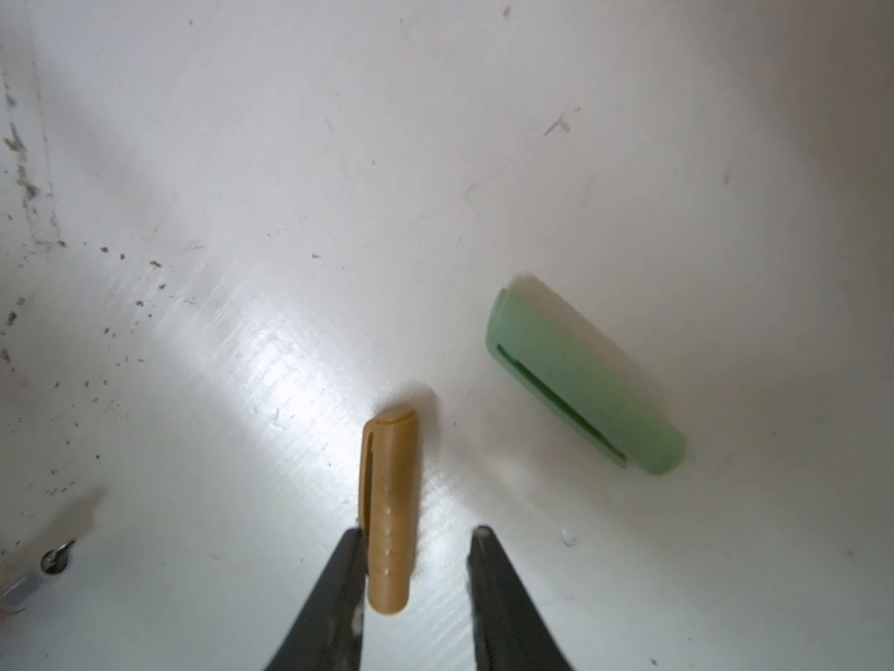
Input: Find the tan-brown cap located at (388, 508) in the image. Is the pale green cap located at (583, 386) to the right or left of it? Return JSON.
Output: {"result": "right"}
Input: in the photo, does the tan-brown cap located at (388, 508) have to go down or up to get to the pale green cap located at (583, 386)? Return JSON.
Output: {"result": "up"}
